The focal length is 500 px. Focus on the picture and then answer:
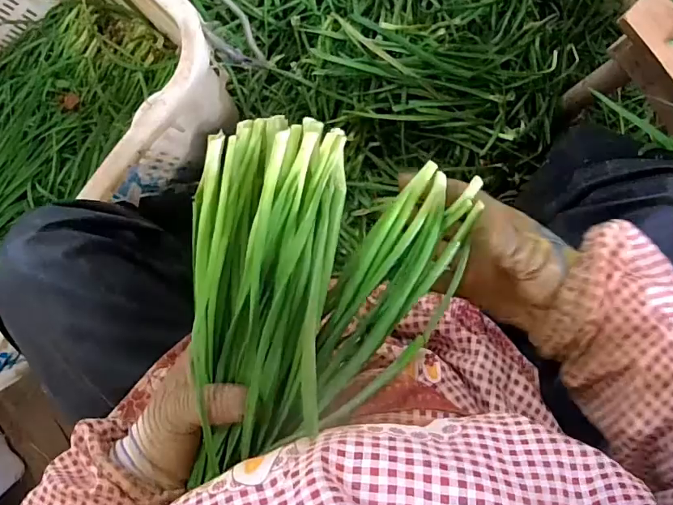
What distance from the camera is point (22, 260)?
0.325 m

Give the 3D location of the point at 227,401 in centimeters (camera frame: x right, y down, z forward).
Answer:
(-6.6, 9.1, 28.9)

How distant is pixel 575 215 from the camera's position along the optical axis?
394 millimetres

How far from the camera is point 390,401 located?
32.3cm

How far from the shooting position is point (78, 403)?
337 millimetres

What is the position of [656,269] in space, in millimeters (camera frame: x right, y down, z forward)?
(238, 10, 313)

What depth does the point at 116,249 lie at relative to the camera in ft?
1.263

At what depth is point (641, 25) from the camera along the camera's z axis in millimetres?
362

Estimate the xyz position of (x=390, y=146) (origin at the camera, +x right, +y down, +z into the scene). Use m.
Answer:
(0.079, -0.153, 0.706)

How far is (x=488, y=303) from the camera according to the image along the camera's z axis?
1.141 ft

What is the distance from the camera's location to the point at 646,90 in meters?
0.439

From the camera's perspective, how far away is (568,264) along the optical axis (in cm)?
29.1
